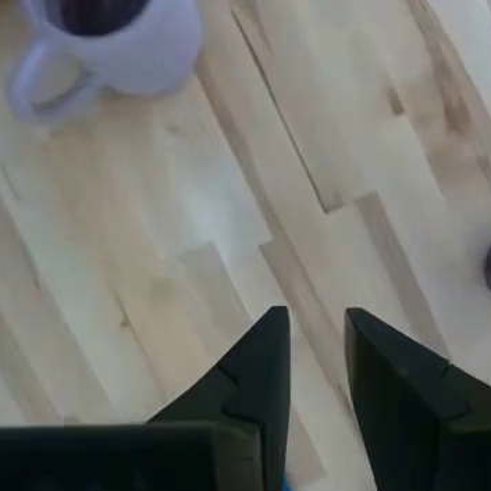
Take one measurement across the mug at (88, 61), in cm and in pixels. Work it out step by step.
Actual size ≈ 11.7 cm
Opposite edges: (20, 61), (194, 61)
Size in pixels = 194 - 20 = 174 px
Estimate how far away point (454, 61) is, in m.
0.344
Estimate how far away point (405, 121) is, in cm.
34.9
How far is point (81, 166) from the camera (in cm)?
35.2
